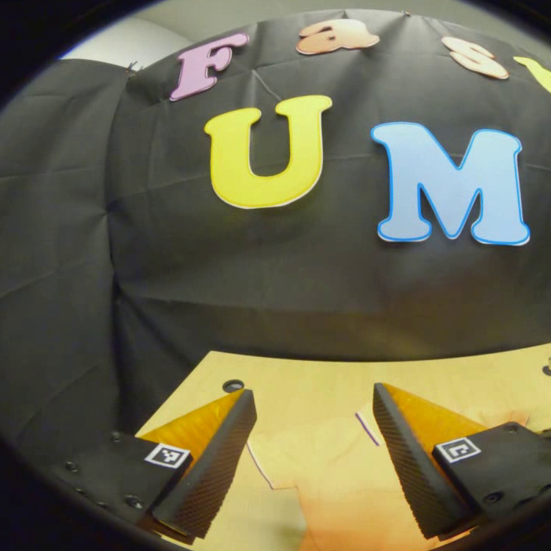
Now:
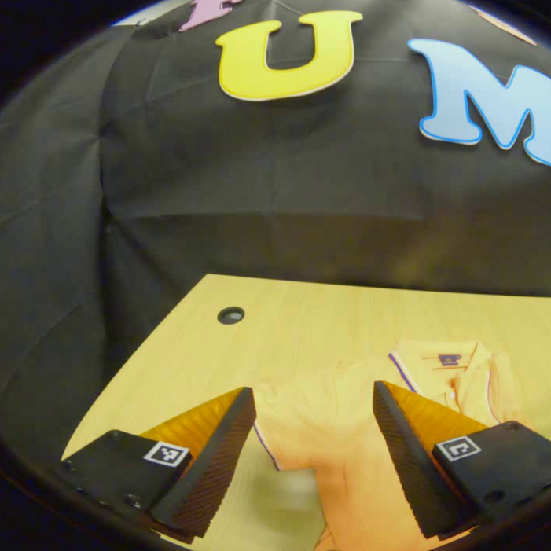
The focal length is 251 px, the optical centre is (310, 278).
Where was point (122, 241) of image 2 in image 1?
[132, 315]
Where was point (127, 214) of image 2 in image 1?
[137, 293]
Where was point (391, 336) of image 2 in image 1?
[360, 399]
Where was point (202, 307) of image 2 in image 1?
[208, 379]
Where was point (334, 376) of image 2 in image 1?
[313, 433]
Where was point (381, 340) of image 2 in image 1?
[353, 403]
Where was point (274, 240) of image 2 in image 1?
[265, 327]
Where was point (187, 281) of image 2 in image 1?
[194, 356]
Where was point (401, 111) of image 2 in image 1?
[365, 210]
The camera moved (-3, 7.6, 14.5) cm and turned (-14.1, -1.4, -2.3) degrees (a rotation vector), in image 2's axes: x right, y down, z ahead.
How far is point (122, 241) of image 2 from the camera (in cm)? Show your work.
In image 1: (132, 315)
Lens distortion: too large to triangulate
Estimated depth ≈ 66.6 cm
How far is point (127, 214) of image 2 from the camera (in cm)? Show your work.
In image 1: (137, 293)
Lens distortion: too large to triangulate
Estimated depth ≈ 59.5 cm
